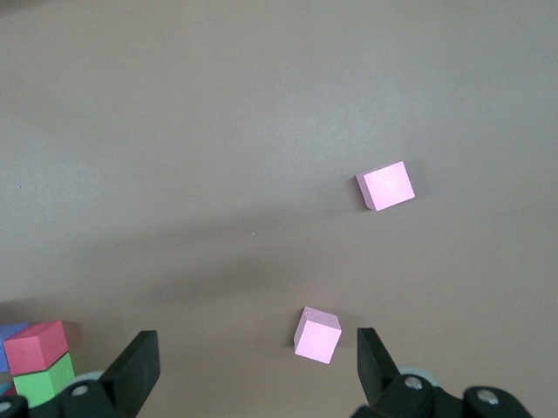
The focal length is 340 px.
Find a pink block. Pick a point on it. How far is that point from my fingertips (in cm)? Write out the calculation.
Where the fingertips would meet: at (258, 333), depth ≈ 16.4 cm
Pink block: at (318, 331), depth ≈ 53.9 cm
Forward = object depth - fingertip depth = 53.9 - 16.4 = 37.5 cm
Right of the fingertips ≈ 7.1 cm
Down from the fingertips ≈ 13.4 cm
Straight-line distance = sqrt(forward^2 + right^2 + down^2) = sqrt(37.5^2 + 7.1^2 + 13.4^2) = 40.5 cm
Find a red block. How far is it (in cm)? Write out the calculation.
Position in the image: (33, 348)
Edge pixels: (31, 326), (42, 370)
Size in pixels = sqrt((42 - 31)^2 + (370 - 326)^2) = 45 px
Actual size ≈ 7.9 cm
Distance from the camera = focal length * actual size / size in pixels = 340 * 7.9 / 45 = 59.7 cm
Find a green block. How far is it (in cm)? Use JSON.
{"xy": [39, 387], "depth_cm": 56.8}
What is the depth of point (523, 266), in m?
0.58
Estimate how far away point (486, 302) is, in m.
0.59
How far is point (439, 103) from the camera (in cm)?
55.3
